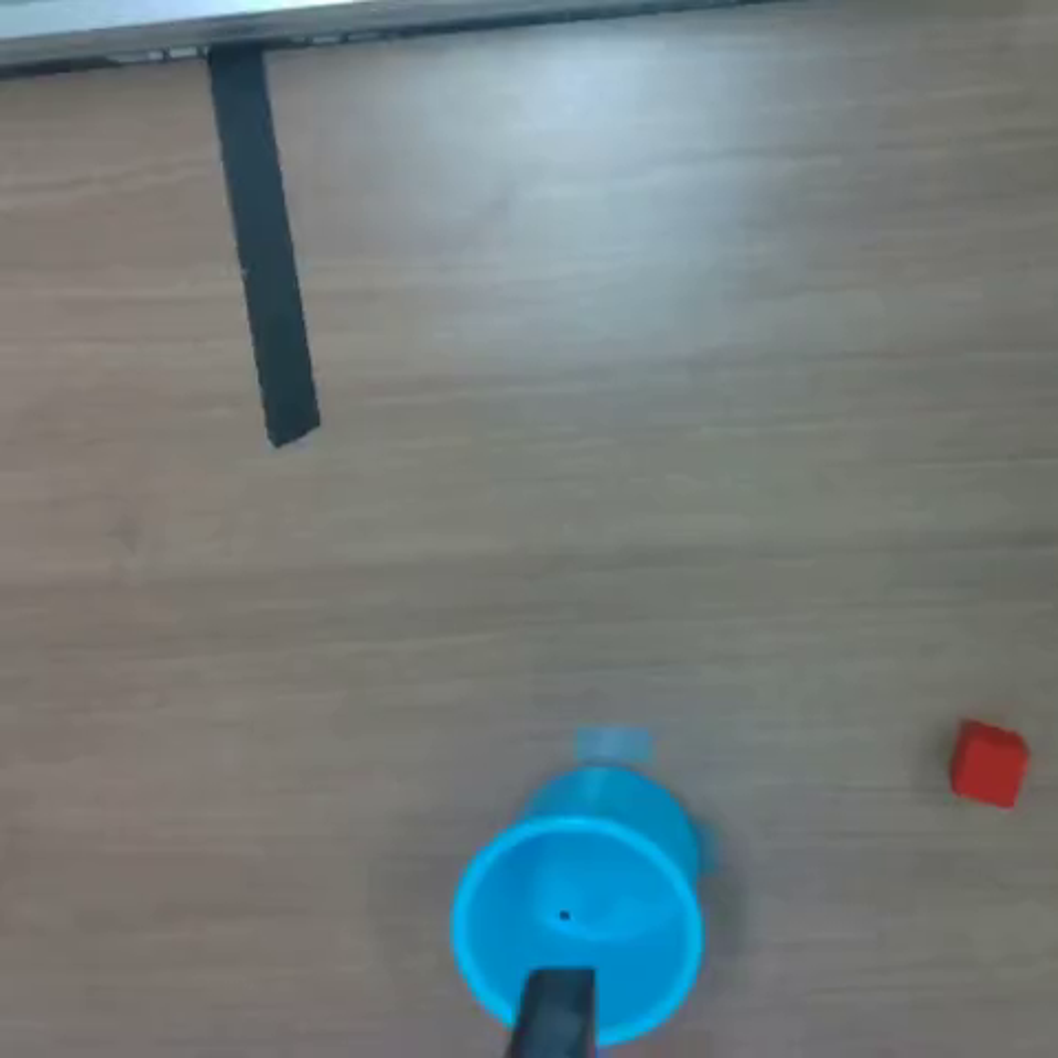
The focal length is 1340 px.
Q: Starting from the middle of the photo, should the arm slide right or left to touch the red cube @ <986, 765>?
A: right
Q: If the image were flipped only top to bottom, which side of the red cube @ <986, 765> would the light blue cup @ <585, 882> be on, left or right?
A: left
Q: If the photo were rotated 90 degrees clockwise, which would be further left: the dark strip @ <236, 67> or the light blue cup @ <585, 882>?
A: the light blue cup
Q: Would the claim 'the light blue cup @ <585, 882> sits to the left of the dark strip @ <236, 67> from the camera's view' be a mistake?
A: yes
Q: After rotating the image 180 degrees, would the dark strip @ <236, 67> be shown lower than the red cube @ <986, 765>?
A: yes
